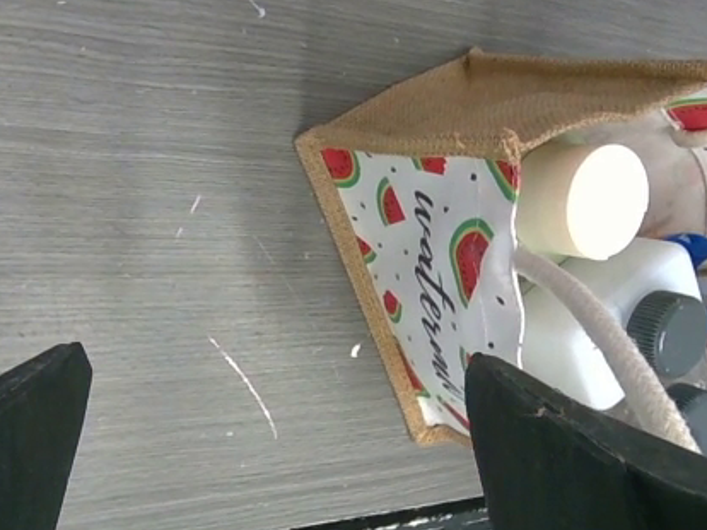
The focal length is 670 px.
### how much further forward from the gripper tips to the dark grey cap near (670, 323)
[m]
0.074 metres

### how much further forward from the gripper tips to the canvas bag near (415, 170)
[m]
0.160 metres

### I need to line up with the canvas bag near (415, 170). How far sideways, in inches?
2.5 inches to the right

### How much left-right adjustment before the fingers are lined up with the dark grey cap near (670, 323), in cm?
15.5 centimetres to the right

